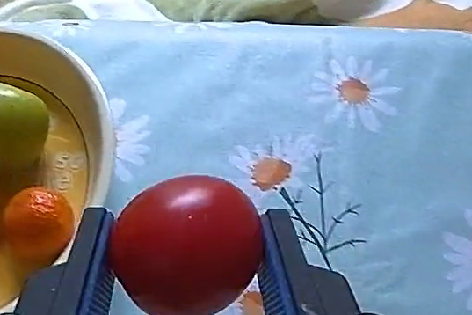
Of the open worktop near (445, 106) and the tomato near (185, 249), the one farther from the camera is the open worktop.
The scene depth at the bowl near (84, 98) is 29 cm.
The real-world width of the tomato near (185, 249) is close to 3 cm.
